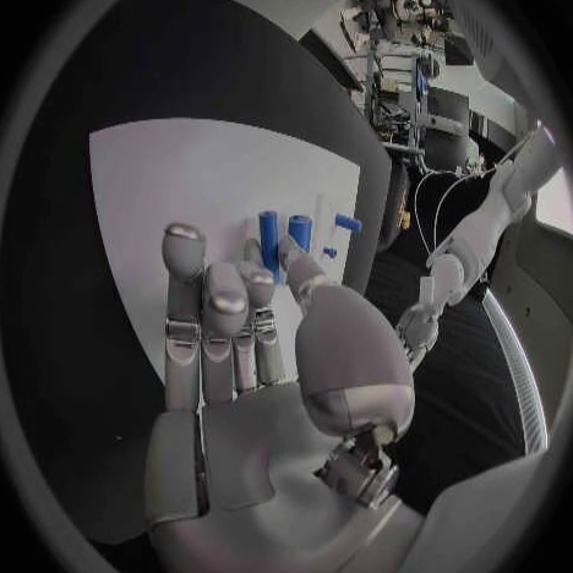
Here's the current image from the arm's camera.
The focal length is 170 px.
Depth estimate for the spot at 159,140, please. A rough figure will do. Close to 0.07 metres.
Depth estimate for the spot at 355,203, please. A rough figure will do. Close to 0.32 metres.
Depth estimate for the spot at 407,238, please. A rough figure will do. Close to 2.44 metres.
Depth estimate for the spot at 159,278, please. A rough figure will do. Close to 0.10 metres.
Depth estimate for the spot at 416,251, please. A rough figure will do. Close to 2.32 metres.
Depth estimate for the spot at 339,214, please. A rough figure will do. Close to 0.25 metres.
